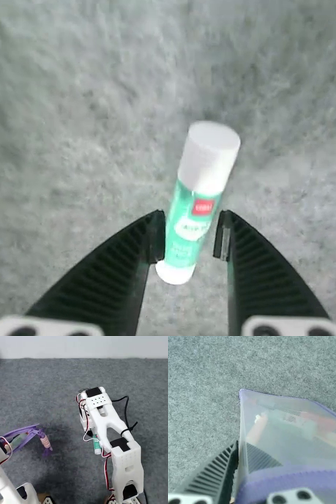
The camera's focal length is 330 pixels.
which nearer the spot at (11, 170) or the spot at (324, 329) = the spot at (324, 329)
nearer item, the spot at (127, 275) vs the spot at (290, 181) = the spot at (127, 275)
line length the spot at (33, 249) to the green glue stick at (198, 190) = 0.105 m
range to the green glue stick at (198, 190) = 0.127 m
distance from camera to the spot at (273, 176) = 0.144 m
